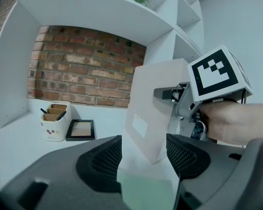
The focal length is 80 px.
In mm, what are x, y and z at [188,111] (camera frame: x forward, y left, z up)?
(98, -84, -12)

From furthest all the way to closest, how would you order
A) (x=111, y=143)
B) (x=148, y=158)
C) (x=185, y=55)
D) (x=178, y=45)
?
1. (x=185, y=55)
2. (x=178, y=45)
3. (x=148, y=158)
4. (x=111, y=143)

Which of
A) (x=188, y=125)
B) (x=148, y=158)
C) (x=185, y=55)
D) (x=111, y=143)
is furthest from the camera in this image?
(x=185, y=55)

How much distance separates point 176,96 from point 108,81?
43.3cm

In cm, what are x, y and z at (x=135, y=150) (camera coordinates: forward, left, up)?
(27.7, -1.3, -17.5)

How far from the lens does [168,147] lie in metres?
0.09

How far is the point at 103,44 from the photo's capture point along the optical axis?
15.25 inches

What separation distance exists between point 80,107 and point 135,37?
1.620 feet

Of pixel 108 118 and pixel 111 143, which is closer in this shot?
pixel 111 143

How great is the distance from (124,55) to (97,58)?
0.17 metres

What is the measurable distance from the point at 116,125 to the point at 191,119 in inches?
15.09

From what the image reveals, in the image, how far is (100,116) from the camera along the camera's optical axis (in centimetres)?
44.1

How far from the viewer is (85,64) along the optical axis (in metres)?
0.40

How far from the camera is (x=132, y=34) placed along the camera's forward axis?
0.31m

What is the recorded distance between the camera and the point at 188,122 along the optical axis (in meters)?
0.11

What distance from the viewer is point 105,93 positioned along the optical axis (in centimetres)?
48.8

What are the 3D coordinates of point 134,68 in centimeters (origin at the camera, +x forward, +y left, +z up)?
(49.8, -1.5, 25.0)

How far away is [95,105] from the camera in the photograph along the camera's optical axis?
1.605ft

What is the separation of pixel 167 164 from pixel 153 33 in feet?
1.81

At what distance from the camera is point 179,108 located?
0.370 feet

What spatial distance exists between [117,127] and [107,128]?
2.20 inches

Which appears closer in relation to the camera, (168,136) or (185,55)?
(168,136)

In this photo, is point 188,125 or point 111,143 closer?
point 111,143
